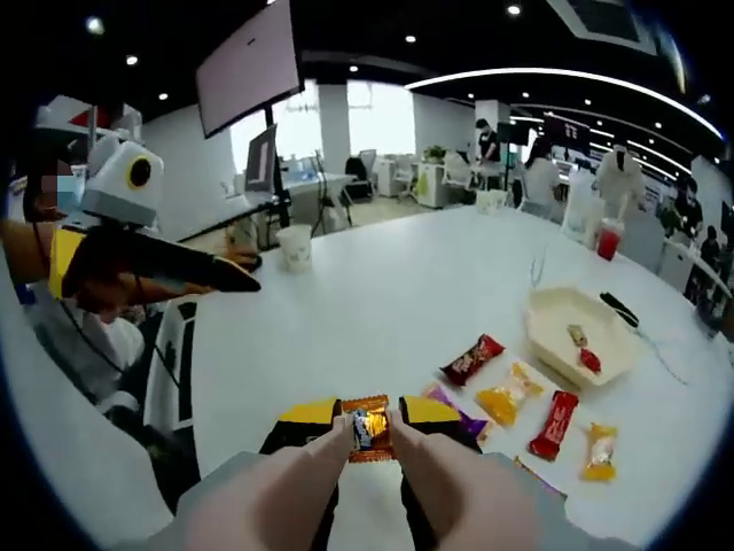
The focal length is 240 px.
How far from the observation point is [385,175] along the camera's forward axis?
4.389 metres

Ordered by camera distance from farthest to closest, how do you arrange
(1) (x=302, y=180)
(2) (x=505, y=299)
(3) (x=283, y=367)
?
(1) (x=302, y=180)
(2) (x=505, y=299)
(3) (x=283, y=367)

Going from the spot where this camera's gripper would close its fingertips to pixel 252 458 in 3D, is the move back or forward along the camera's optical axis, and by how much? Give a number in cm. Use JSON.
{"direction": "back", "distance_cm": 7.7}

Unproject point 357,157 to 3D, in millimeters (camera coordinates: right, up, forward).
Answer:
(-145, 1307, 2263)

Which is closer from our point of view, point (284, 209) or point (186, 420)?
point (186, 420)

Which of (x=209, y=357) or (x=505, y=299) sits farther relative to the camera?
(x=505, y=299)

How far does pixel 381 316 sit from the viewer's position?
35.8 cm

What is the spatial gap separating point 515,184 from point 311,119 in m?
3.977

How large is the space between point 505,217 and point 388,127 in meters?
5.042

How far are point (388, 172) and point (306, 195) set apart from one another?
2394mm

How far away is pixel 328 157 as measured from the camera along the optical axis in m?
4.410

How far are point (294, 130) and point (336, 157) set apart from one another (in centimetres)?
108.0

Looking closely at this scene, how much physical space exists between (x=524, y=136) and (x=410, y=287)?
374.1cm

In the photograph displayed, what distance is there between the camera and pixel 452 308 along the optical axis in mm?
364

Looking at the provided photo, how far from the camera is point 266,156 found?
664 millimetres

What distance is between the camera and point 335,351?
299 millimetres

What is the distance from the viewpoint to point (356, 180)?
215.8 centimetres

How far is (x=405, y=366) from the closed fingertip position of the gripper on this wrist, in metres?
0.154

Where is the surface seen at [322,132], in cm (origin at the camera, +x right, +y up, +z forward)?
(-96.7, 303.6, 410.3)

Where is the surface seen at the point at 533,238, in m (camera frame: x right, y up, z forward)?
(0.504, 0.144, 0.623)

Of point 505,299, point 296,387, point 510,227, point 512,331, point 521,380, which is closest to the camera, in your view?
point 521,380

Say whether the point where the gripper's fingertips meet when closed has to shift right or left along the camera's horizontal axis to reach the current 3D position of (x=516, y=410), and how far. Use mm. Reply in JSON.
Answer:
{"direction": "right", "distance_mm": 135}

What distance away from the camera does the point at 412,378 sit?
10.15 inches

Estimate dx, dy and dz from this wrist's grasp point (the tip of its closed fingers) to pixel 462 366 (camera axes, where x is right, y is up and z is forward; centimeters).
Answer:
(9.1, -3.7, 12.0)

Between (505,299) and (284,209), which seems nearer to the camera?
(505,299)

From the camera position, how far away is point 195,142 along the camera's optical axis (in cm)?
283.3

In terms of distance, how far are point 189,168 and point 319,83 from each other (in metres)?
2.956
